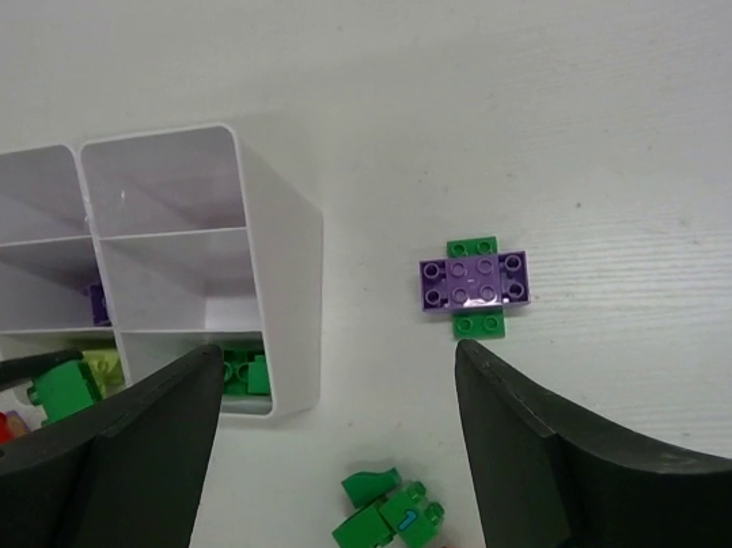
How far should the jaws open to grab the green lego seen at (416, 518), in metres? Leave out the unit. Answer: 0.032
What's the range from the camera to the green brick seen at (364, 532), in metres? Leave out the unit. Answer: 0.313
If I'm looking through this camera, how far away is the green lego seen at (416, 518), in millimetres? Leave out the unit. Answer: 306
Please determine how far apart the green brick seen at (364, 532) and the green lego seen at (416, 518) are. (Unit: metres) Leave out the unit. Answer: 0.032
